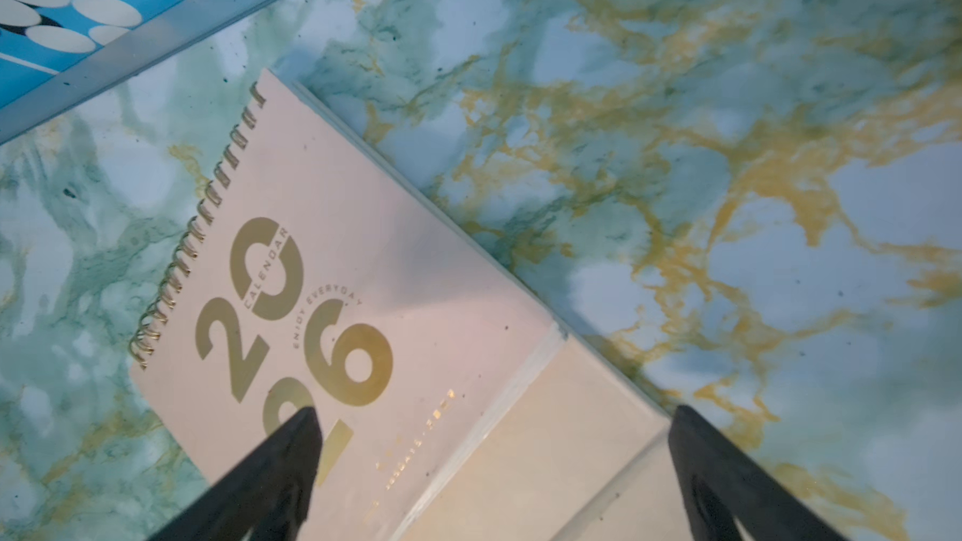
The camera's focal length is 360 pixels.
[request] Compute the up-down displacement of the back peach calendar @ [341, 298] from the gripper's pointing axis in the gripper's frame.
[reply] up: 0.8 cm
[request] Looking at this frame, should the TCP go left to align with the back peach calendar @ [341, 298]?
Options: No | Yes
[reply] Yes
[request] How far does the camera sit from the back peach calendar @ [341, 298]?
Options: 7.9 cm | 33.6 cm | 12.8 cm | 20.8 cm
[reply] 12.8 cm
